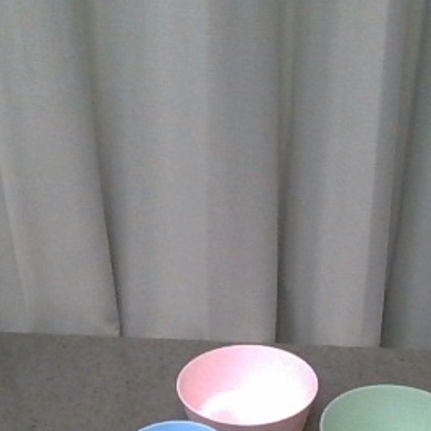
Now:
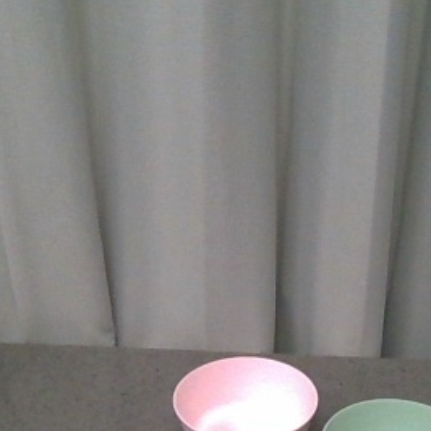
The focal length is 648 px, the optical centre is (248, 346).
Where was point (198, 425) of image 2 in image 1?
[201, 410]
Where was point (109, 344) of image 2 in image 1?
[114, 333]
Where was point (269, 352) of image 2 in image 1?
[271, 341]
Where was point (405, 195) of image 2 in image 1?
[404, 187]
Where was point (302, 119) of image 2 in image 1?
[303, 112]
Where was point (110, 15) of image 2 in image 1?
[116, 11]
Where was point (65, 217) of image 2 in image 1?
[71, 209]
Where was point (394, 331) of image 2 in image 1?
[393, 321]
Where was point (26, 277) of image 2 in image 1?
[33, 268]
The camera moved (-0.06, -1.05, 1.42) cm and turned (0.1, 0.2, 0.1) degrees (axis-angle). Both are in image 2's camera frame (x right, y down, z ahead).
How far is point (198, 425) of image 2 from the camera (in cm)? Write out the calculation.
Same point in image 1: (201, 410)
Lens distortion: small
Corrected for the turn = (201, 410) rotated by (-0.1, -0.2, -0.1) degrees = (199, 411)
Shift in y = 411 - 425 = -14 px
Pixels from centre = 411 - 346 = 65 px
Depth = (focal length * move down - pixels from centre * move ahead) / shift = (648 * (-1.05) - 65 * 1.42) / (-14) = (-680.4 - 92.3) / (-14) = -772.7 / (-14) = 55.2 cm
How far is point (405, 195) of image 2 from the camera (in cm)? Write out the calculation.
Same point in image 1: (404, 187)
Lens distortion: small
Corrected for the turn = (404, 187) rotated by (-0.1, -0.2, -0.1) degrees = (401, 188)
Shift in y = 188 - 195 = -7 px, too small to triangulate
Depth ~ 64.6 cm
